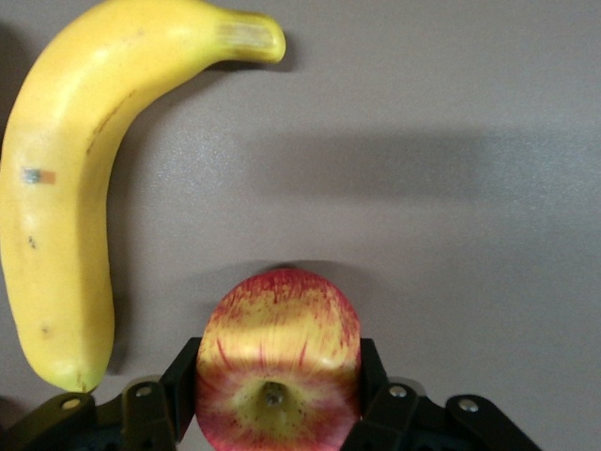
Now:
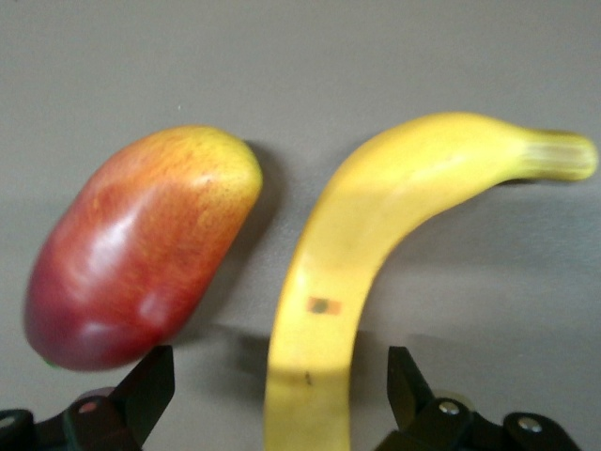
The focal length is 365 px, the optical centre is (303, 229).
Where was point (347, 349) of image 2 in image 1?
[72, 216]
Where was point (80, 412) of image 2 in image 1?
on the gripper
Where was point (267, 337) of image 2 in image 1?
hidden
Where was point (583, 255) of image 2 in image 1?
[300, 134]
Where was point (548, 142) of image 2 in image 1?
[238, 21]
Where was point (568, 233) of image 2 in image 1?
[288, 114]
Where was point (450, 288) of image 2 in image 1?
[194, 168]
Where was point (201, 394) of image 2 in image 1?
out of view
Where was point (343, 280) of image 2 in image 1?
[53, 151]
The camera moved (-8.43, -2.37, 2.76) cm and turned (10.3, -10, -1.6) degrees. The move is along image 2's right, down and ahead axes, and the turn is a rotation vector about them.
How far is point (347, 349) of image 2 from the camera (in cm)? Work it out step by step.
Match in image 1: (72, 216)
Lens distortion: small
Without the rotation = (72, 216) rotated by (-10.3, 10, 1.6) degrees = (151, 275)
Disparity in x = 151 - 347 = -196 px
Pixels from centre = 151 - 303 = -152 px
Depth = (focal length * move right - pixels from centre * move ahead) / disparity = (365 * (-8.43) - (-152) * 2.76) / (-196) = (-3076.95 - (-419.52)) / (-196) = -2657.43 / (-196) = 13.6 cm
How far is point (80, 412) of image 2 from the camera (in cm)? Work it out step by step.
Match in image 1: it moves with the camera, so can't triangulate
Depth ~ 10.2 cm
